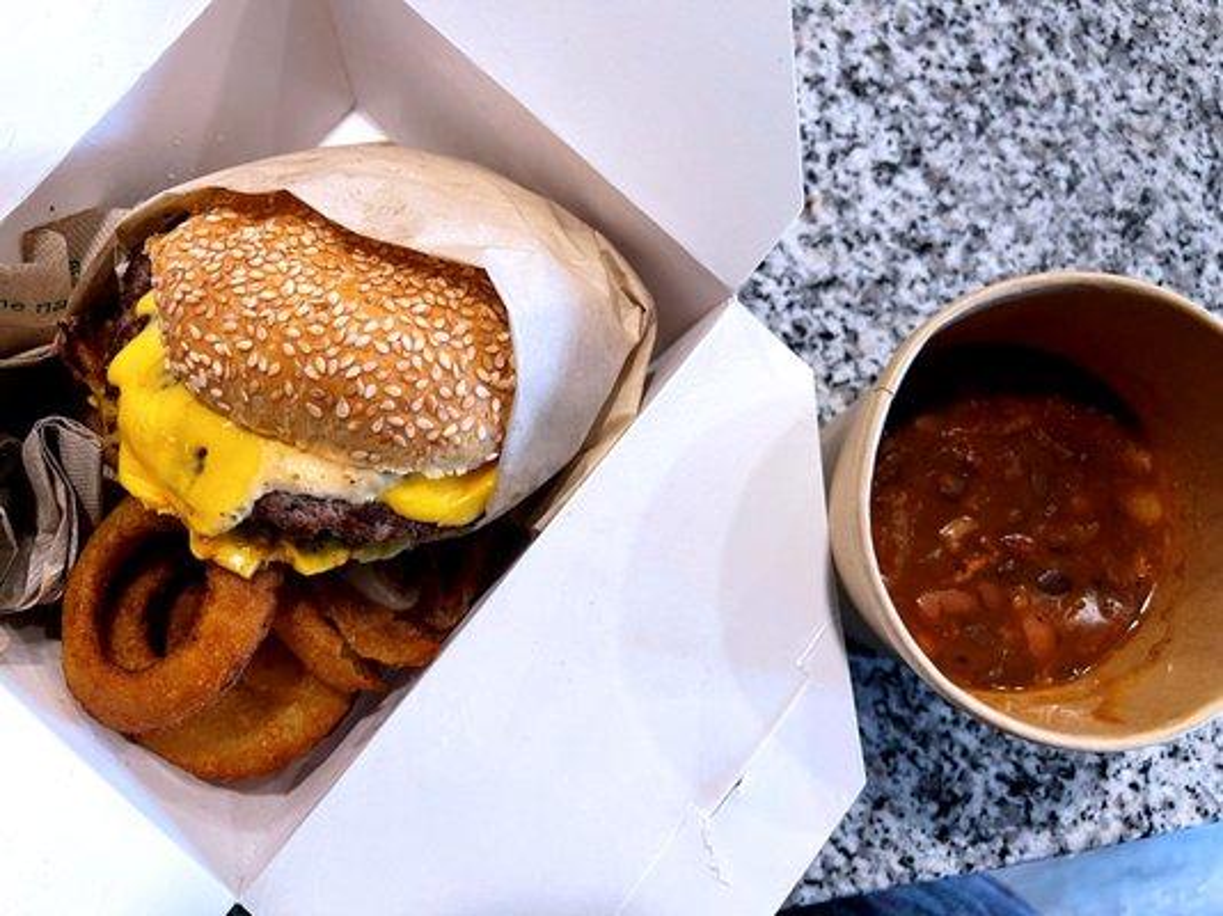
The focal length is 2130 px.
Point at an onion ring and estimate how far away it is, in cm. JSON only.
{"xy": [184, 662], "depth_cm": 59.1}
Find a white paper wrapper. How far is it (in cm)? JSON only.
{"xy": [495, 237], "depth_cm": 57.0}
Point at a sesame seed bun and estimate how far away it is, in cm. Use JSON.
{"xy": [335, 337], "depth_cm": 56.0}
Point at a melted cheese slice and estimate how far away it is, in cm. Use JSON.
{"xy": [250, 468], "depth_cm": 57.2}
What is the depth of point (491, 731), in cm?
56.2
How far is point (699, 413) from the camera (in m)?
0.573
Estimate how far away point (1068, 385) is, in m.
0.571
